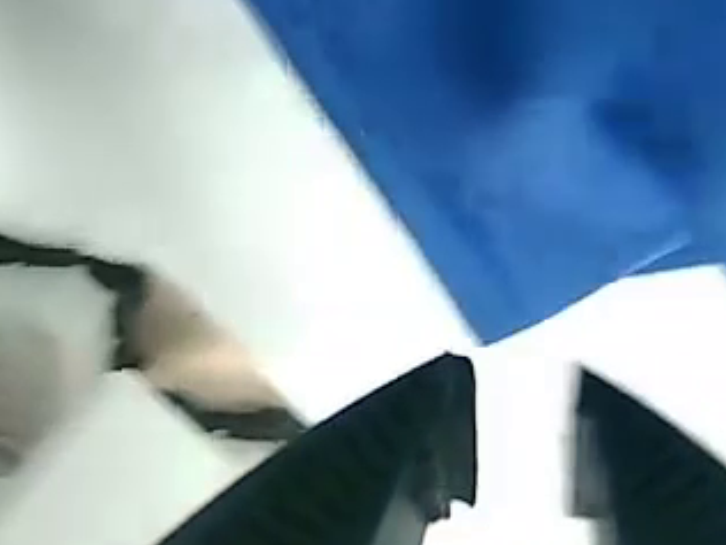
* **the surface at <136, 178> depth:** 7.8 in
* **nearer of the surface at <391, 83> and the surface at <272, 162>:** the surface at <391, 83>
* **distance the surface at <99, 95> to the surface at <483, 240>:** 2.9 in
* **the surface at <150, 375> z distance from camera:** 9.6 in
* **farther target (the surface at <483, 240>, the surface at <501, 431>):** the surface at <501, 431>
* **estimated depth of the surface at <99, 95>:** 7.4 in
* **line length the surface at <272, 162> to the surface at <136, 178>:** 1.2 in
